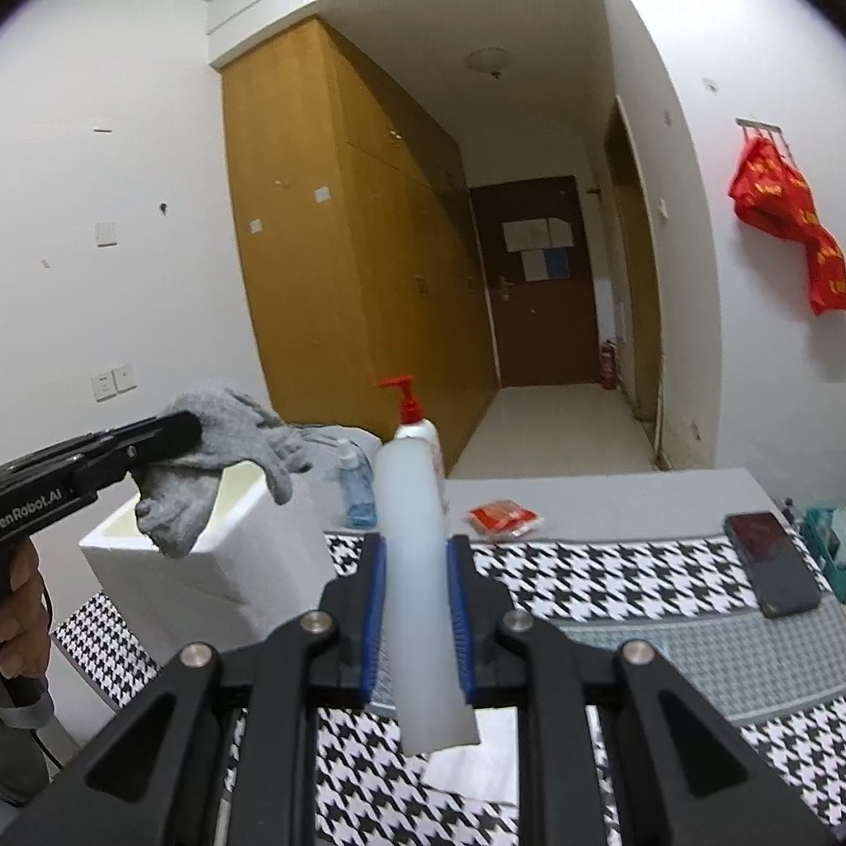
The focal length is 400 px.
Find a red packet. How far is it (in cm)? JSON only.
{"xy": [504, 519], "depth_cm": 45.0}
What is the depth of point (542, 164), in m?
2.943
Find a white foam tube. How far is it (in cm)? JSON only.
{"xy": [418, 586], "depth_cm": 11.2}
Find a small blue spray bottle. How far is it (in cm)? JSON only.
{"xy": [356, 485], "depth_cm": 52.6}
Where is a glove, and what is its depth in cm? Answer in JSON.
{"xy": [231, 433], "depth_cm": 19.4}
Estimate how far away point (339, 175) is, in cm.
127.5
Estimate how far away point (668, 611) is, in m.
0.286
